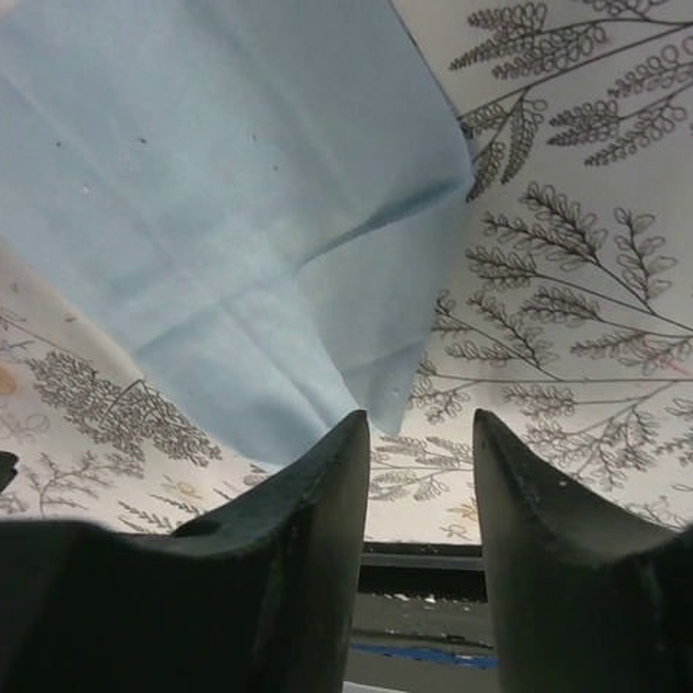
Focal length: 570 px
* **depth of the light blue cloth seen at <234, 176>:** 13 centimeters
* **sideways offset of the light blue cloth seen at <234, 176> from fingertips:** 4 centimeters left
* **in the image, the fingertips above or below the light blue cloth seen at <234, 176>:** below
